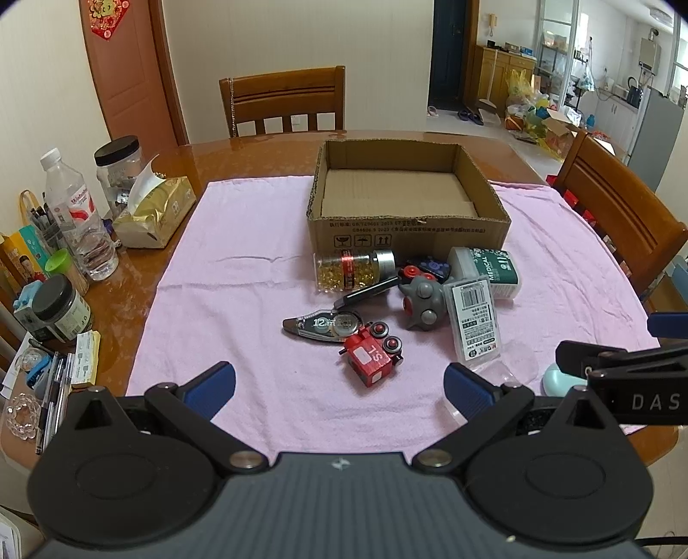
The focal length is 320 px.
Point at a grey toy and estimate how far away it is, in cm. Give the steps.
Pixel: (424, 297)
Edges: (403, 307), (444, 298)
Size in the image = √((444 - 403)² + (307 - 298)²) = 42 px
Physical size ≈ 4.4 cm
Distance from the camera = focal length · physical size / size in the image = 320 · 4.4 / 42 = 33.5 cm
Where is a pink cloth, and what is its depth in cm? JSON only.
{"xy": [240, 270], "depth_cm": 40.7}
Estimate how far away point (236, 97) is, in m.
0.816
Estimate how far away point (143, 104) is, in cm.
145.8
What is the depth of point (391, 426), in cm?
27.2
